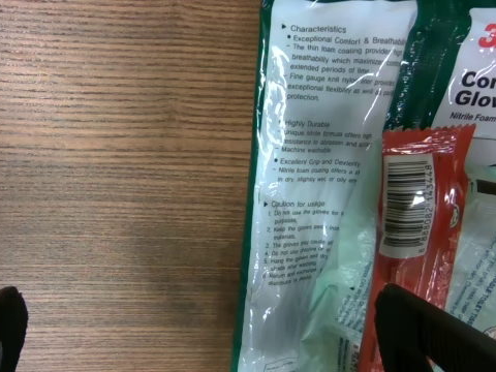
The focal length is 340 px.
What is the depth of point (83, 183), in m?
0.15
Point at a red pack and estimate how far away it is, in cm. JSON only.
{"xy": [424, 154], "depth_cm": 9.9}
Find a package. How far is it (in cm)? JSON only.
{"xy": [332, 41], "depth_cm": 12.3}
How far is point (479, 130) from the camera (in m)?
0.13
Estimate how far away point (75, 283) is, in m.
0.16
